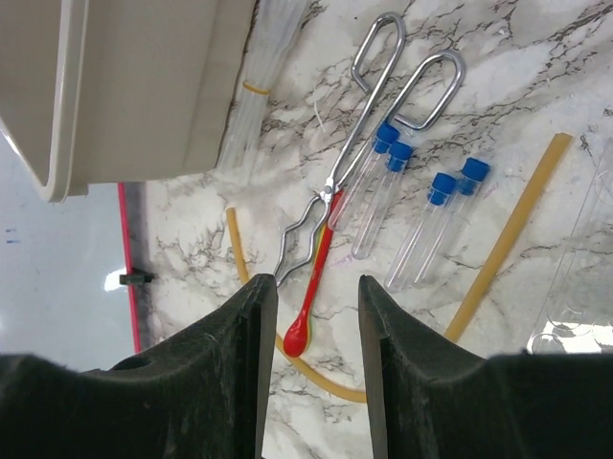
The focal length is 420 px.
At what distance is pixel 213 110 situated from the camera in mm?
371

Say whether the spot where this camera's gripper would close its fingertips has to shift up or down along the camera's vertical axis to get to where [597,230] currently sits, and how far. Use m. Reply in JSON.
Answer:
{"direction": "up", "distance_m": 0.019}

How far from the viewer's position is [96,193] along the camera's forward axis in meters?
0.515

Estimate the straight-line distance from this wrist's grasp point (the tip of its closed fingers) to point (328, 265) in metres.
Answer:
0.168

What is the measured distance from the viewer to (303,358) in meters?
0.345

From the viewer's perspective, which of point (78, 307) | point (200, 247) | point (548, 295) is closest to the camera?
point (548, 295)

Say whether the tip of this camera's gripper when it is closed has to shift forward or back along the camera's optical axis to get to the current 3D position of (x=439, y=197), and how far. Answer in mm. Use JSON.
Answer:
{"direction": "forward", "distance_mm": 88}

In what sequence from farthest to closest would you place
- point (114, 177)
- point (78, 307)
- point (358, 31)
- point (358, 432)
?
1. point (78, 307)
2. point (114, 177)
3. point (358, 432)
4. point (358, 31)

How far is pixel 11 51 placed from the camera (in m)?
0.408

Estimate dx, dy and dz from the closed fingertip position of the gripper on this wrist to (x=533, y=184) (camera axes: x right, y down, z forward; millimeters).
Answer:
(113, -43, 58)

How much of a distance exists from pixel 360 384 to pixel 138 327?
350 millimetres

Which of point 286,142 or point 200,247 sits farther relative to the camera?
point 200,247

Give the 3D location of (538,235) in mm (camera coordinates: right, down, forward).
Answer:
(120, 3, 207)

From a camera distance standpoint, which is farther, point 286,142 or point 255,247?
point 255,247

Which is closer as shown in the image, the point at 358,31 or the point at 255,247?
the point at 358,31

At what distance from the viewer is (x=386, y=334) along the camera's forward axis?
8.9cm

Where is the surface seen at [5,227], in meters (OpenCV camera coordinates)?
(-0.362, -0.003, 0.517)

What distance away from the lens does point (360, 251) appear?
29.0 centimetres

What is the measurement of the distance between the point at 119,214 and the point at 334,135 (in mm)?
335

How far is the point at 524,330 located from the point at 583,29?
0.152 metres

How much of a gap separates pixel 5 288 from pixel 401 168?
517 millimetres

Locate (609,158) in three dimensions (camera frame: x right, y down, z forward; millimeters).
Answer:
(140, -33, 183)

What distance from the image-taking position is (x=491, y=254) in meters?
0.223

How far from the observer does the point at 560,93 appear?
0.195 m

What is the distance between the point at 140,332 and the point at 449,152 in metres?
0.470

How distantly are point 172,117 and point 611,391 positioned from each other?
35.3cm

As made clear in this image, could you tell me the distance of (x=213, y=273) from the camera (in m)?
0.433
